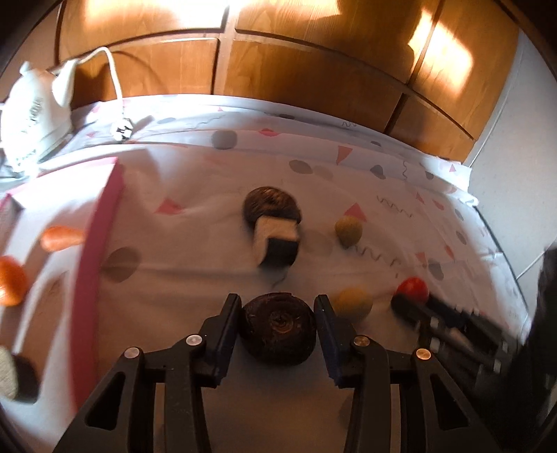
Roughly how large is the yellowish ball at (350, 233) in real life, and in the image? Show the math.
True size ≈ 2.8 cm
Endpoints: (343, 216), (355, 244)
Apparent size = √((355 − 343)² + (244 − 216)²) = 30 px
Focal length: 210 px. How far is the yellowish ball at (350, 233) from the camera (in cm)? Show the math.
Depth = focal length × true size ÷ apparent size = 210 × 2.8 ÷ 30 = 19.6 cm
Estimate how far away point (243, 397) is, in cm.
9.4
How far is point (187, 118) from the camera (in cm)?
28.2
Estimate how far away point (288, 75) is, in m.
0.30
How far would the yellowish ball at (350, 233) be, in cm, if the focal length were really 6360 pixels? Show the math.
Depth = focal length × true size ÷ apparent size = 6360 × 2.8 ÷ 30 = 593.6 cm
